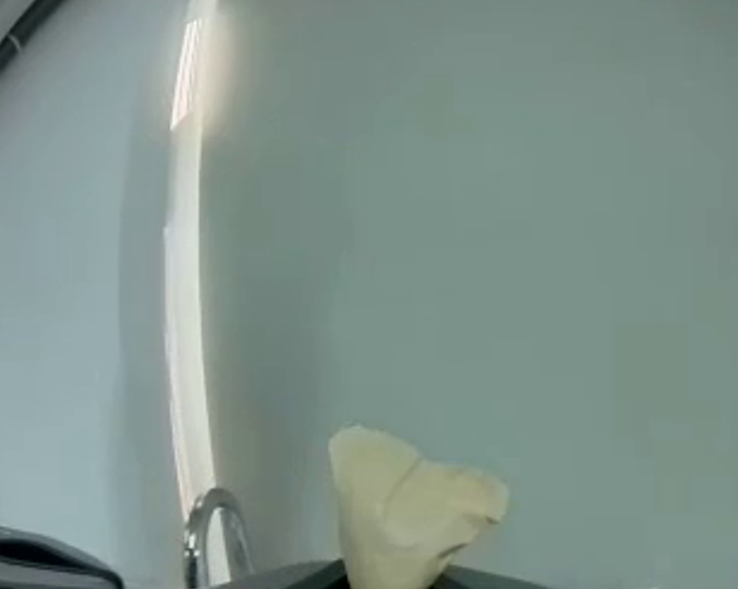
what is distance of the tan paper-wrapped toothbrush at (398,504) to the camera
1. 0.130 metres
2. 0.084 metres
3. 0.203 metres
2.
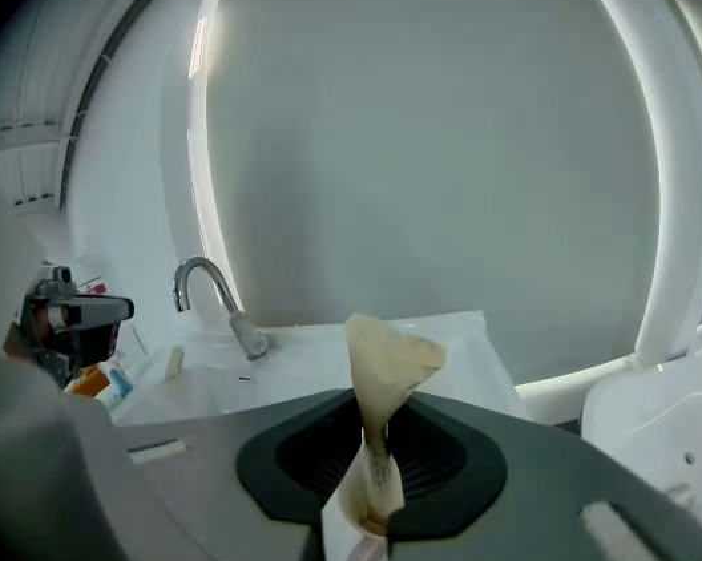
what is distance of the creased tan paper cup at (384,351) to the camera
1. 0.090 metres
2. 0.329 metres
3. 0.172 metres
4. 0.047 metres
1.
